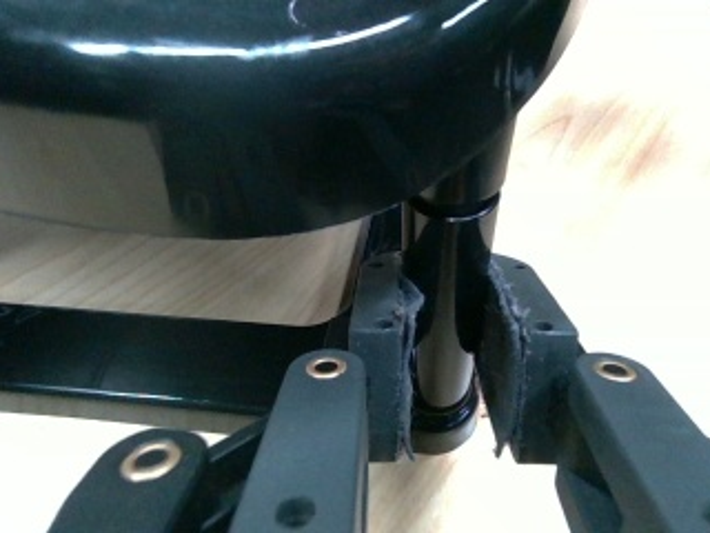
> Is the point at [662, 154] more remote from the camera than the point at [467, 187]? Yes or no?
Yes.
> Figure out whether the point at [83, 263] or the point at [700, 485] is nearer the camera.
The point at [700, 485].
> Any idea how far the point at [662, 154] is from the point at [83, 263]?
24.0cm.
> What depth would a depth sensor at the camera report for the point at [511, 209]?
18.4cm.
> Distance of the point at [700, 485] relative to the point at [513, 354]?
3.0cm.
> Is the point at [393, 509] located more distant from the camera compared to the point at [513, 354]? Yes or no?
Yes.
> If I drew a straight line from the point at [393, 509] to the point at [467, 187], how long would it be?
8.3cm.
